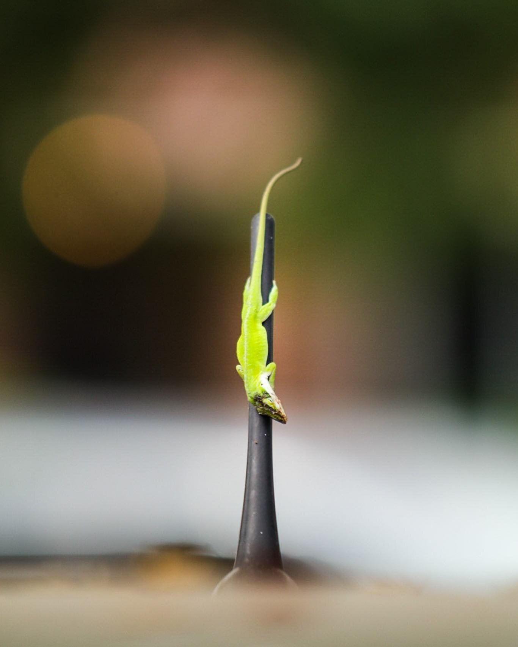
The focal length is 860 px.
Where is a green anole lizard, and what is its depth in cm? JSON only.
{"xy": [255, 326], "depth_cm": 38.7}
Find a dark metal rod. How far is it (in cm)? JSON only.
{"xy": [259, 454], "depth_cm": 37.1}
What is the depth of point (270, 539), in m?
0.370
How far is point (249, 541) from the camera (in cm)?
36.9
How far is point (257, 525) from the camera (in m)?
0.369
